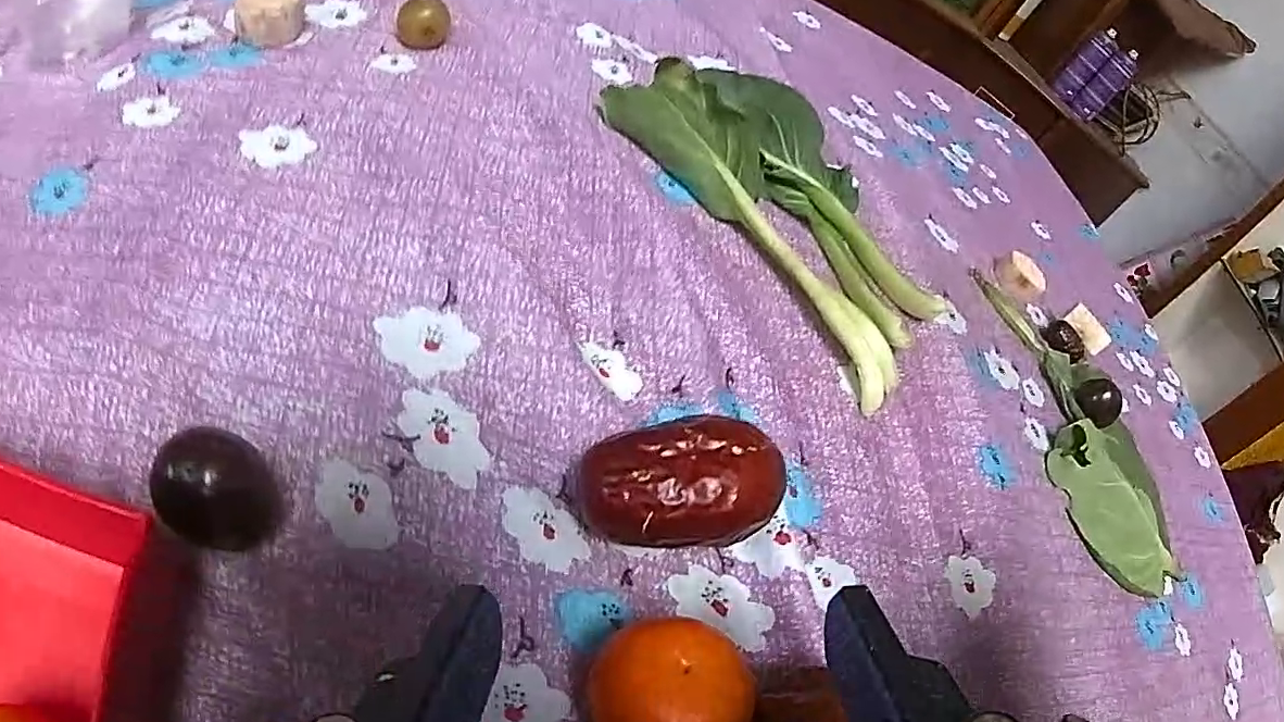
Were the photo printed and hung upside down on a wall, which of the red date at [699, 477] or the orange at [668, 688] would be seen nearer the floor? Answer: The red date.
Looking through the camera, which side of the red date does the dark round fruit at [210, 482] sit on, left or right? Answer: Left.
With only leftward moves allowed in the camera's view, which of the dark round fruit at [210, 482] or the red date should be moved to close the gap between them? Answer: The red date.
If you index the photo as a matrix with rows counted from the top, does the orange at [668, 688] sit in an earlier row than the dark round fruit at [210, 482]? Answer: No.
